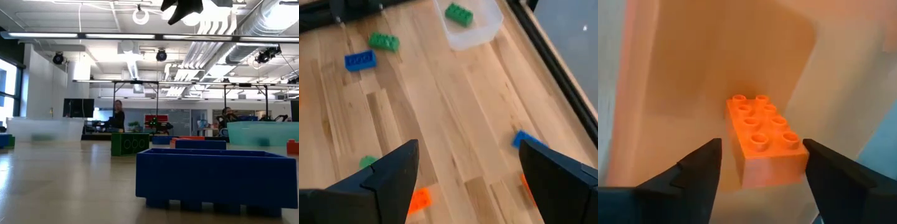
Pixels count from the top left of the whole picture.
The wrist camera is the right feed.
What's the straight-line gap from fingertip to the red block @ (764,140)? Tell me briefly.
Answer:
It measures 1.6 cm.
